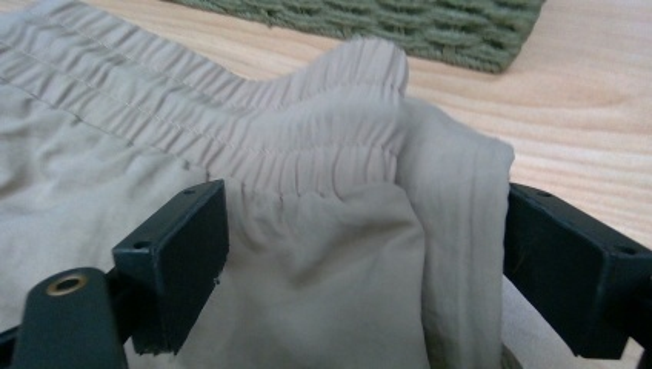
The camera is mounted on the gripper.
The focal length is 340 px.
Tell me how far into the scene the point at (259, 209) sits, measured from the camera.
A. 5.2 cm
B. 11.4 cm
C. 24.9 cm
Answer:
B
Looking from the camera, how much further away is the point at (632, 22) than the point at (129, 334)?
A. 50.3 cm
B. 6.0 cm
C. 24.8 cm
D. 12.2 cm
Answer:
D
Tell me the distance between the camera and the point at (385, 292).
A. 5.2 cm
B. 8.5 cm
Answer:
B
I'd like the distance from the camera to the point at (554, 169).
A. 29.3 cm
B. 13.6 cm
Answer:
B
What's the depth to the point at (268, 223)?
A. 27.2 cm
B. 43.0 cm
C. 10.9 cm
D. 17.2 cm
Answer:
C
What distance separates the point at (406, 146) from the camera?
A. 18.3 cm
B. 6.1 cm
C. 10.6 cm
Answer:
C
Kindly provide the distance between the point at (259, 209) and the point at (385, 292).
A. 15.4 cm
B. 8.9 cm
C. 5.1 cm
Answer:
C
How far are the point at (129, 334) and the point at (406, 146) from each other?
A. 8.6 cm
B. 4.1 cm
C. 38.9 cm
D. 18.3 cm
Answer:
A
